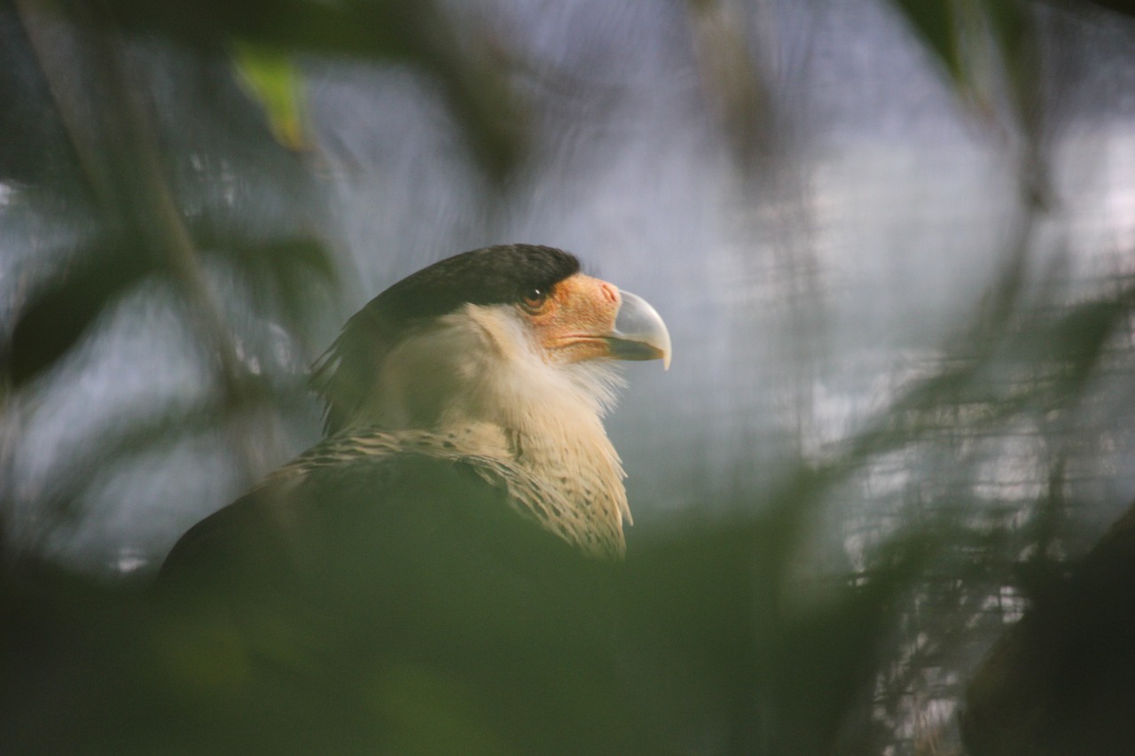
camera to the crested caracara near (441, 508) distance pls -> Maybe 33.7 centimeters.
